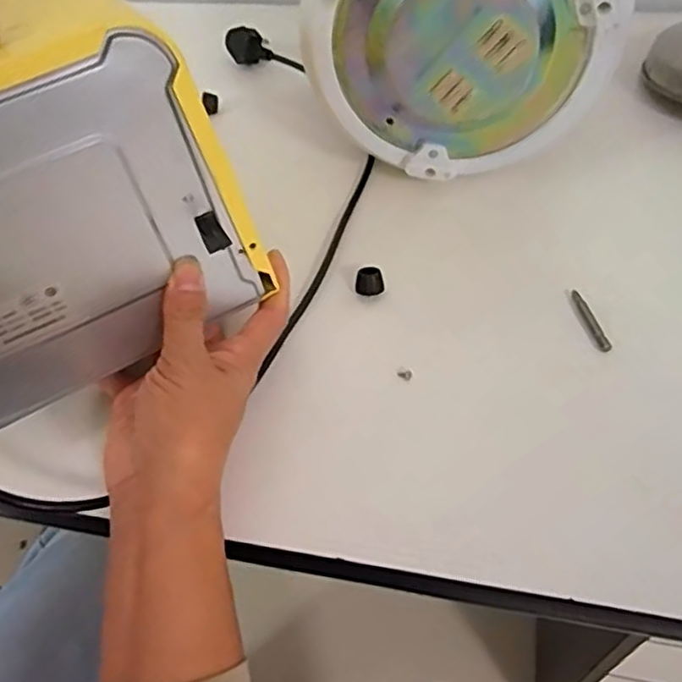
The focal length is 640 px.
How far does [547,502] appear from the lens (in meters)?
0.396

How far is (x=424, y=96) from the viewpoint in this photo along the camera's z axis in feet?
1.405

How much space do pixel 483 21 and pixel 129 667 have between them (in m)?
0.392

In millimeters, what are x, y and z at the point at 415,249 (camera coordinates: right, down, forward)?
(54, -66, 460)

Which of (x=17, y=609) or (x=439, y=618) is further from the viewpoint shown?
(x=439, y=618)

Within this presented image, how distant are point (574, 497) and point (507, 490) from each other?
0.040 metres

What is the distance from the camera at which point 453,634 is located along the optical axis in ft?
3.473

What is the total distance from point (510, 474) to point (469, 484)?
2.8 centimetres

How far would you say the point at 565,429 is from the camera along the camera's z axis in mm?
410

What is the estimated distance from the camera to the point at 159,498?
285mm

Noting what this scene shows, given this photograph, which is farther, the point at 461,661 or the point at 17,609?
the point at 461,661

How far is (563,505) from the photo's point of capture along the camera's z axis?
39.2 cm

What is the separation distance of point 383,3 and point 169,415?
0.276 m

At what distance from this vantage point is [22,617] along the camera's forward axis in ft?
1.795

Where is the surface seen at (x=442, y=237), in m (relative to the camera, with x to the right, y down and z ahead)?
(0.073, -0.075, 0.463)

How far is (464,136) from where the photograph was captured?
45.0 centimetres

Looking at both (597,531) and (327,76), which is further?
(327,76)

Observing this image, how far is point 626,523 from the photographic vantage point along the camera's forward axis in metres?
0.370

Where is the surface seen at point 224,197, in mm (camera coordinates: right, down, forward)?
(-59, -72, 322)

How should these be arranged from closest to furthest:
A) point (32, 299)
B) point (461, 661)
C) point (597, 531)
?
point (32, 299) → point (597, 531) → point (461, 661)

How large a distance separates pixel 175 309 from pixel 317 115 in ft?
1.016

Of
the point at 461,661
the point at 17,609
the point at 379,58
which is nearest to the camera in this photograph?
the point at 379,58
